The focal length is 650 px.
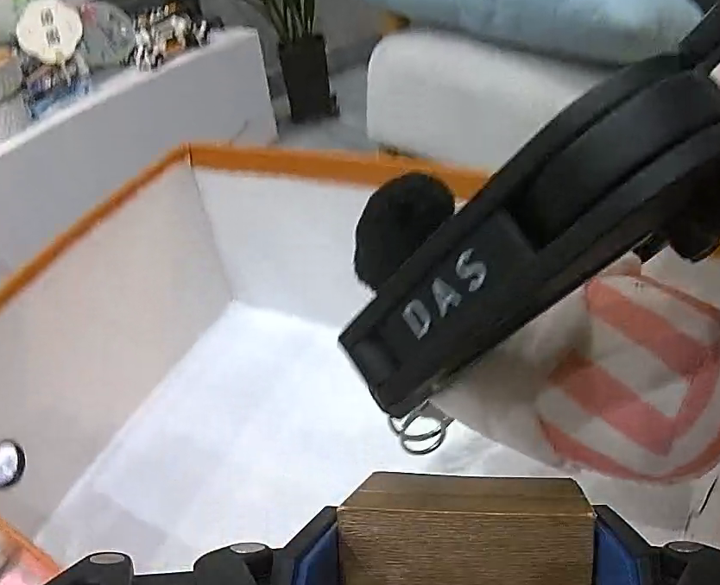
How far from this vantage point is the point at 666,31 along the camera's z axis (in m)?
0.553

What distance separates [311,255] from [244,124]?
47.04 inches

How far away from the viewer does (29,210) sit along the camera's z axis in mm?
1179

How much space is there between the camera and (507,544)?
10.8cm

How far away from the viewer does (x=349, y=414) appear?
0.997 ft

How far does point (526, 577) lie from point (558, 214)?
0.066 metres

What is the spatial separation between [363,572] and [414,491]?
0.81 inches

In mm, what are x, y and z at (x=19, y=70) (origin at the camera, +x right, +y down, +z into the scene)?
(-712, -464, 1137)

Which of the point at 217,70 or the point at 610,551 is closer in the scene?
the point at 610,551

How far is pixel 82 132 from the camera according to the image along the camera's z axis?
3.944 ft

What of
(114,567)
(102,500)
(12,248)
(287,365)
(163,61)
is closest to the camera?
(114,567)

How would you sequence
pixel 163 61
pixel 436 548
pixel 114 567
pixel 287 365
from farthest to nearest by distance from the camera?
pixel 163 61 > pixel 287 365 > pixel 436 548 > pixel 114 567

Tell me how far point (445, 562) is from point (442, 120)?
0.821 meters

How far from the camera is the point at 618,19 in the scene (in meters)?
0.580

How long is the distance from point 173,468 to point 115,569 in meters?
0.215

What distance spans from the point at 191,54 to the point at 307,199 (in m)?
1.141

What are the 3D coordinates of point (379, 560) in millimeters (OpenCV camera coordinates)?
(3, 49, 112)

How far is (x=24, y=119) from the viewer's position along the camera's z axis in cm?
118.5

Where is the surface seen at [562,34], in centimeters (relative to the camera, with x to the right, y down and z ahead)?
(22.0, -30.2, 67.3)

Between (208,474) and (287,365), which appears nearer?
(208,474)

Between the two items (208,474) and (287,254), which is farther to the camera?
(287,254)

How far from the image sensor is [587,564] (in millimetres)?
105

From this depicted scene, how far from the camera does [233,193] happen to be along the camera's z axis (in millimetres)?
335
